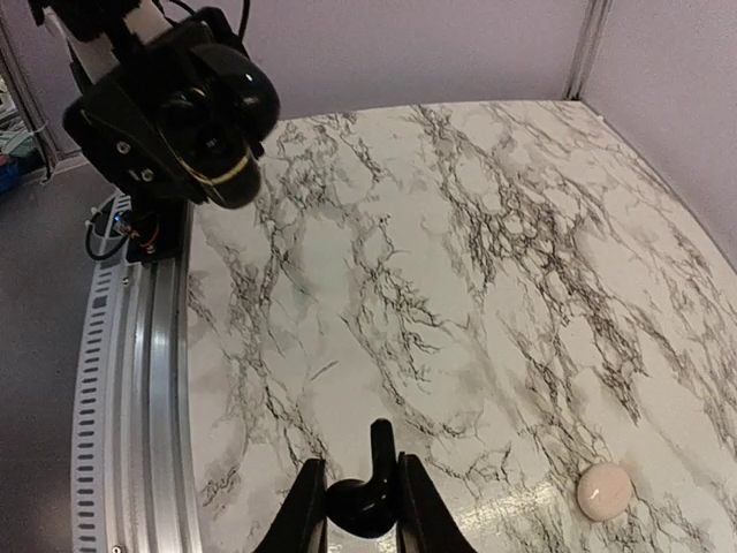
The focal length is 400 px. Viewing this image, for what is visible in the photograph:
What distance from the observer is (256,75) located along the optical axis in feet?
0.374

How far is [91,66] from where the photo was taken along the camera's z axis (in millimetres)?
147

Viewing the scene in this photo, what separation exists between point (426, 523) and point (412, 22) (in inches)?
26.50

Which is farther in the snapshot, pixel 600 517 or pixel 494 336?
pixel 494 336

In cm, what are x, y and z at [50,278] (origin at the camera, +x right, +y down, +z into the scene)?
(-38.4, 0.5, 39.1)

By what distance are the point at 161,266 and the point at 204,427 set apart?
19.4cm

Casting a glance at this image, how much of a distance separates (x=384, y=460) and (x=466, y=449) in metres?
0.229

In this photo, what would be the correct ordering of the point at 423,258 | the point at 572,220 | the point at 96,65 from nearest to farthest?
the point at 96,65
the point at 423,258
the point at 572,220

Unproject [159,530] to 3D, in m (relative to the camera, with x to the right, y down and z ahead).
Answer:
(-0.156, 0.200, 0.239)

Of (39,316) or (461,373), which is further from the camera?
(39,316)

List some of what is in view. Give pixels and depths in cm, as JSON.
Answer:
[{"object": "table", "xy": [461, 288], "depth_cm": 38.2}, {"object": "earbud", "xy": [366, 490], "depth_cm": 8.4}]

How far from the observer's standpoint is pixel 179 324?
0.356 m

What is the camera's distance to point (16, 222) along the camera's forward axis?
0.455 m

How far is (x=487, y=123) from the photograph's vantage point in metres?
0.574

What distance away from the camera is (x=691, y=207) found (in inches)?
18.85

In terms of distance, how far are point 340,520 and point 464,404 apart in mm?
250

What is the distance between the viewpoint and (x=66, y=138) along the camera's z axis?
533mm

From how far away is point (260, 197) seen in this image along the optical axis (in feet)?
1.523
